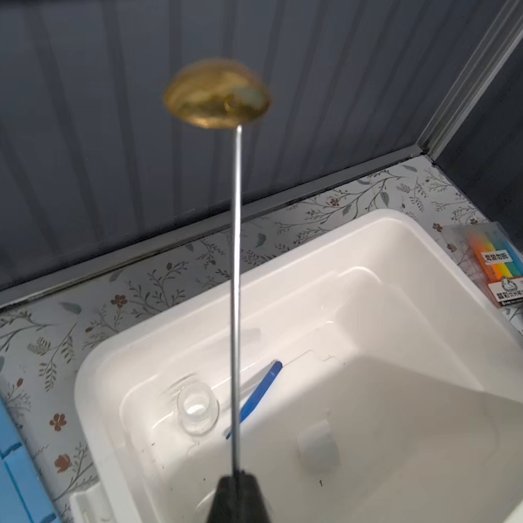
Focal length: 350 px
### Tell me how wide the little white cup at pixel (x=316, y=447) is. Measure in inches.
Probably around 2 inches.

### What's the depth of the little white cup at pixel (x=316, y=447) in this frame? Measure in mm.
Roughly 394 millimetres.

